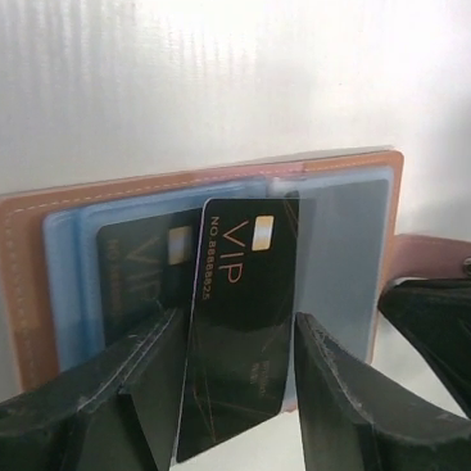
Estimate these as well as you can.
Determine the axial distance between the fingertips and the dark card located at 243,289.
14 mm or so.
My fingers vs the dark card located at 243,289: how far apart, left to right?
Looks like 2 mm to the right.
